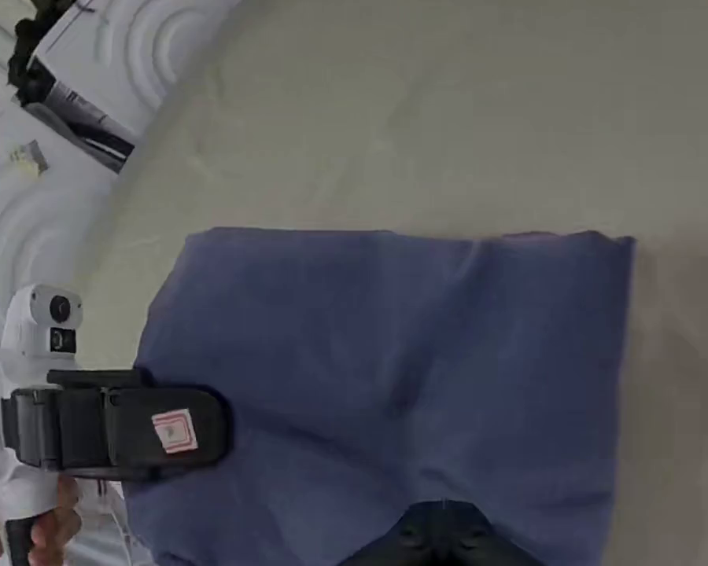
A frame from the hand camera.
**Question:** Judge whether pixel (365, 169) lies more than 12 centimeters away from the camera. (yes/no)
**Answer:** yes

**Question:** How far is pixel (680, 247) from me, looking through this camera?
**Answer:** about 14.9 centimeters

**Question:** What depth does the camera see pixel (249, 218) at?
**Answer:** about 37.1 centimeters

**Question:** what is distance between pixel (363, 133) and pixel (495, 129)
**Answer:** about 11.2 centimeters

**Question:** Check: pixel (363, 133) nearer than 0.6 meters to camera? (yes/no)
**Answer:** yes

